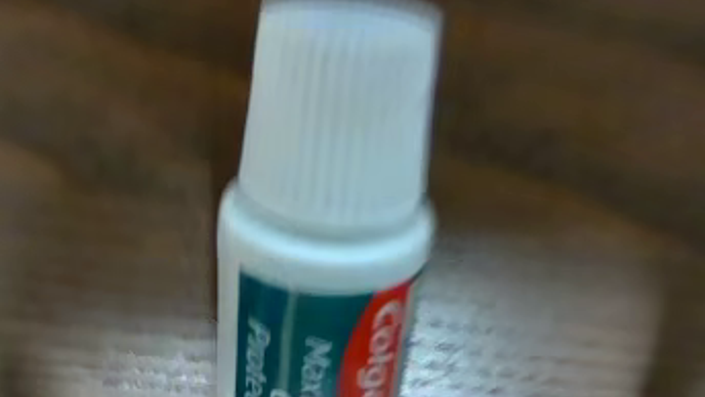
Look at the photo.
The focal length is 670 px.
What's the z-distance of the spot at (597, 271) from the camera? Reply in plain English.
In this image, the depth of the spot at (597, 271) is roughly 8.7 centimetres.
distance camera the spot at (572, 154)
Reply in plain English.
The picture puts the spot at (572, 154) at a depth of 8.1 centimetres.
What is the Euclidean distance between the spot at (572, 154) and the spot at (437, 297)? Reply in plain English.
The real-world distance between the spot at (572, 154) and the spot at (437, 297) is approximately 2.4 centimetres.
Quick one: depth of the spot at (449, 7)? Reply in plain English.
The camera's distance to the spot at (449, 7) comes out to 7.4 centimetres.
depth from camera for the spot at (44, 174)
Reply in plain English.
The z-distance from the camera to the spot at (44, 174) is 7.9 centimetres.
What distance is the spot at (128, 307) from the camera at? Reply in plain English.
Looking through the camera, the spot at (128, 307) is about 8.7 centimetres away.
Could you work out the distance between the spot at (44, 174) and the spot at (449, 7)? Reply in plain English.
The straight-line distance between the spot at (44, 174) and the spot at (449, 7) is 5.1 centimetres.
